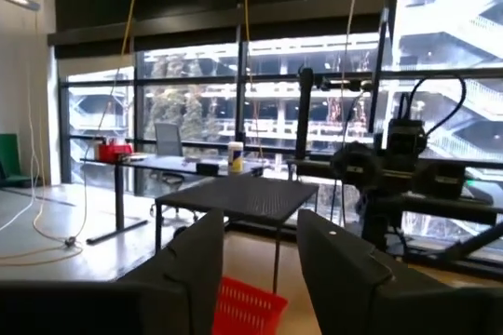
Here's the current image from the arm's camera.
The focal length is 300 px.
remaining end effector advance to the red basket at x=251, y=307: 23.9 cm.
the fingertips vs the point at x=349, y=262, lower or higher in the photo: Higher.
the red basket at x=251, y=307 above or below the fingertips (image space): Below.
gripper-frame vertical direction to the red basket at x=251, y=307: Down.
